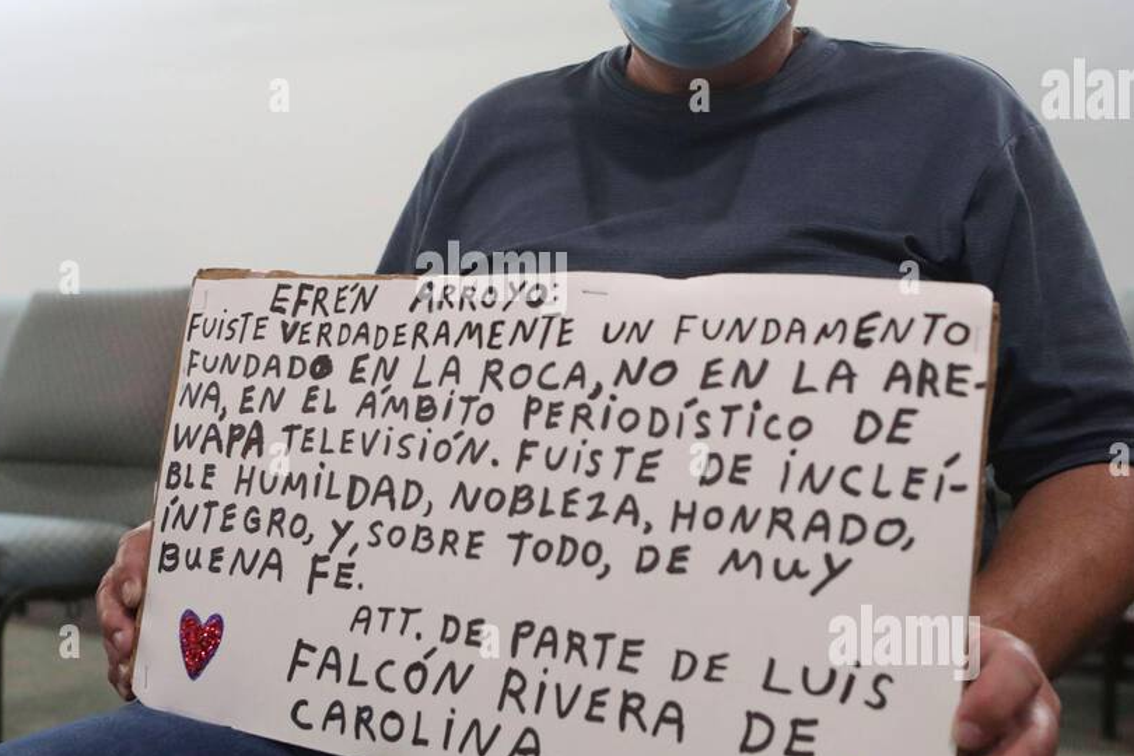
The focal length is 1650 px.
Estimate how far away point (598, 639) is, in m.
0.915
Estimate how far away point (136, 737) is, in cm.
101.7
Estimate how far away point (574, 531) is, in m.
0.939
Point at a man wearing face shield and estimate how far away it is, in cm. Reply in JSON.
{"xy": [662, 200], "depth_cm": 117.4}
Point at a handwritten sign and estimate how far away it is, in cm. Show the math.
Position in the image: (587, 541)
Opposite edges: (157, 490), (965, 591)
Span in pixels = sqrt((965 - 157)^2 + (591 - 490)^2) = 814 px
Actual span ≈ 46.0 cm
Depth = focal length * actual span / span in pixels = 1650 * 46.0 / 814 = 93.2 cm
